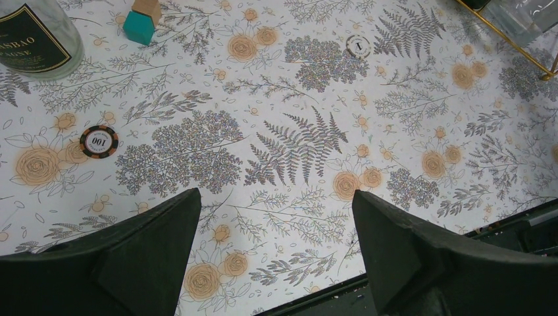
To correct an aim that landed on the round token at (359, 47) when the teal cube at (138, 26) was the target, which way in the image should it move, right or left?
Left.
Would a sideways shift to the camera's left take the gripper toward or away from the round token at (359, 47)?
Away from.
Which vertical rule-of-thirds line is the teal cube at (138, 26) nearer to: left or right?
Left.
